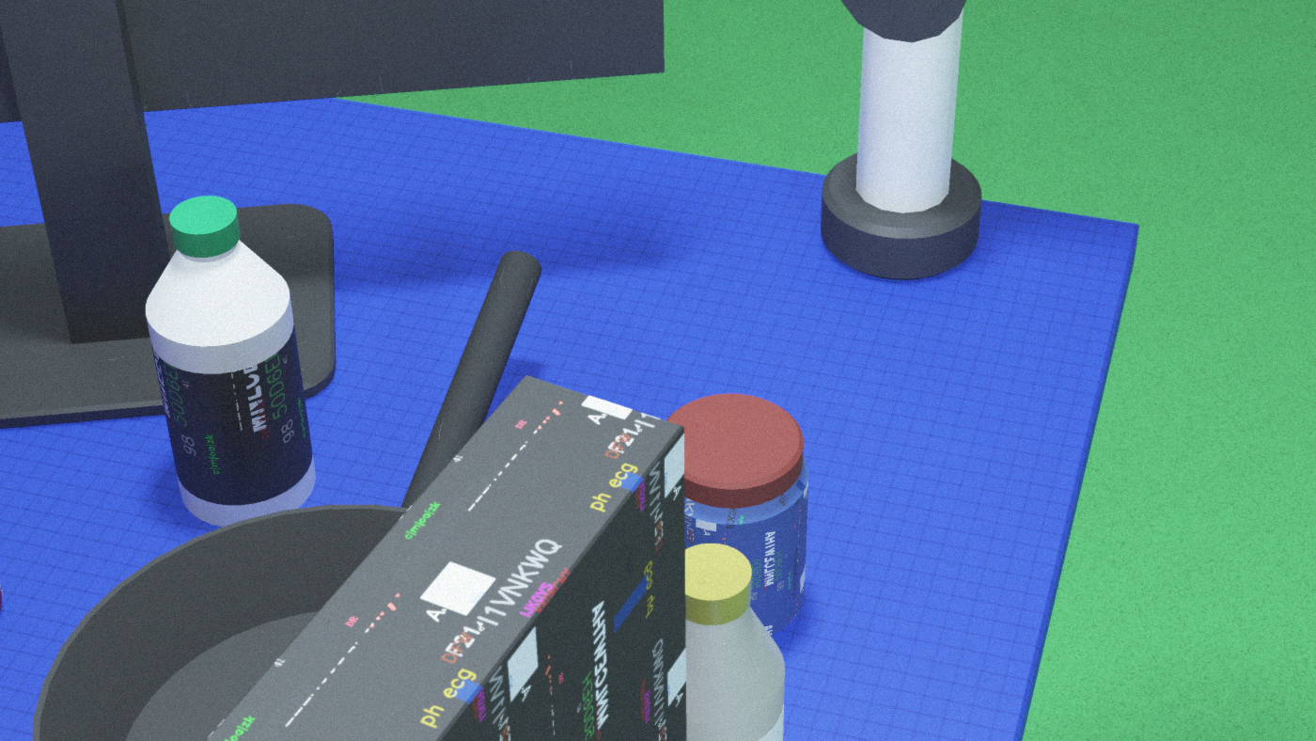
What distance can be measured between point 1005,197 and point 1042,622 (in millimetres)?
1420

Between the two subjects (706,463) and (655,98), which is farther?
(655,98)

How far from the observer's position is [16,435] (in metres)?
1.18

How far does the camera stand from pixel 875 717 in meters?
1.02

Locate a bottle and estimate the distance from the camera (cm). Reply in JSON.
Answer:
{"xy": [728, 653], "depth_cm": 85.8}

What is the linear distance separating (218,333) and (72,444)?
16.5cm

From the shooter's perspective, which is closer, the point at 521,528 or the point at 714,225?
the point at 521,528

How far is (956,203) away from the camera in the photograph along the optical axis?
126.3 cm

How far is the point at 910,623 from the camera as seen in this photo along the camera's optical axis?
106.5 centimetres

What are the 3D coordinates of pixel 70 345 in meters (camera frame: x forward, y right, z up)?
(1.217, -0.309, 0.013)

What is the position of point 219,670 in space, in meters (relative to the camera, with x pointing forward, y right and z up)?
(1.043, -0.198, -0.135)

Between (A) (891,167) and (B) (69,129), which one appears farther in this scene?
(A) (891,167)

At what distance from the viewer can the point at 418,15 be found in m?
1.15

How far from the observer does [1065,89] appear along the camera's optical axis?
260.3cm

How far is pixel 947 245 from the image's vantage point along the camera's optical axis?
125.6 cm

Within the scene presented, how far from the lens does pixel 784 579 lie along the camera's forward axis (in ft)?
3.40

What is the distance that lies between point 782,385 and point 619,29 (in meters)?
0.20

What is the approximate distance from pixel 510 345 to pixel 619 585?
445 millimetres
